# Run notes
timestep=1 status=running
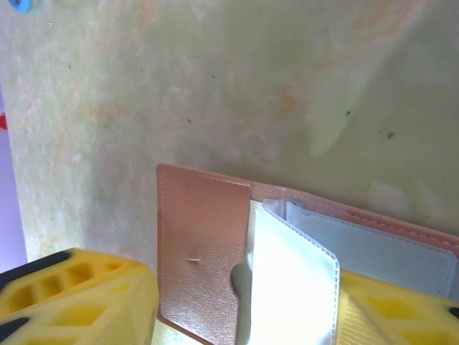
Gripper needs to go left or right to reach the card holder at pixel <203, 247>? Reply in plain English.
Easy: left.
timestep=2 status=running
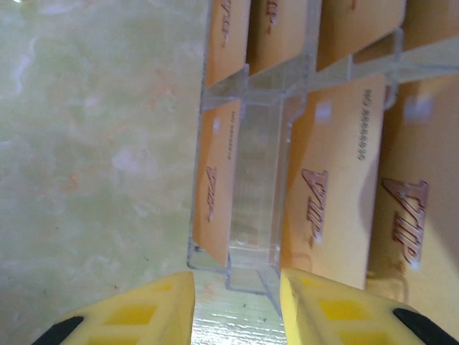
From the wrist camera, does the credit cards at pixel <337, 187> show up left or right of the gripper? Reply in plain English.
From what I can see, right.
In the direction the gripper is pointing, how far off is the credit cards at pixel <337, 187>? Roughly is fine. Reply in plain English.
3 cm forward.
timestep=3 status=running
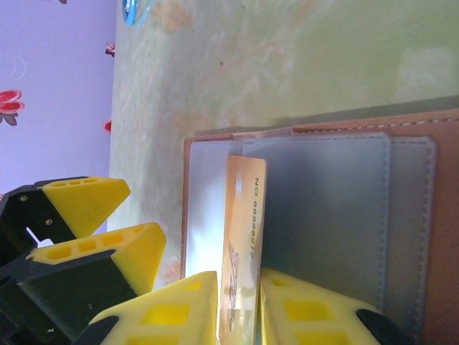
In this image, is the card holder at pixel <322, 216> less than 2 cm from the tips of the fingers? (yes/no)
No.
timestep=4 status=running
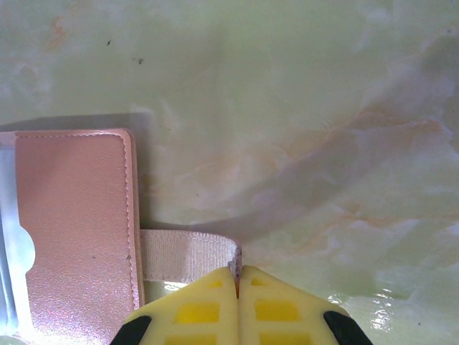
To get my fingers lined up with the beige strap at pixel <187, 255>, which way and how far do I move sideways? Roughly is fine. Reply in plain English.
My estimate is 2 cm to the left.
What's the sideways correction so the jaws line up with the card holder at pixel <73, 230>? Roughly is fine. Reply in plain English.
Looks like 7 cm to the left.
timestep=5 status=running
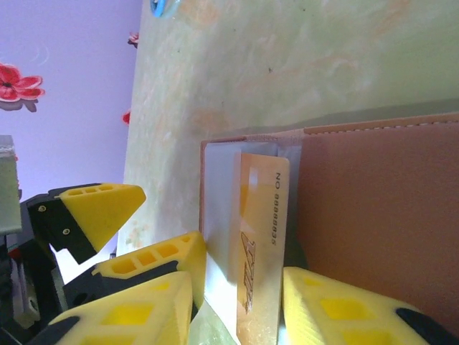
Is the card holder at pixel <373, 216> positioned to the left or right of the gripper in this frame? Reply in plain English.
Hmm, right.
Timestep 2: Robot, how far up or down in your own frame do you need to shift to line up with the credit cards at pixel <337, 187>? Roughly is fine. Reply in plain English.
Shift 2 cm up to line up.
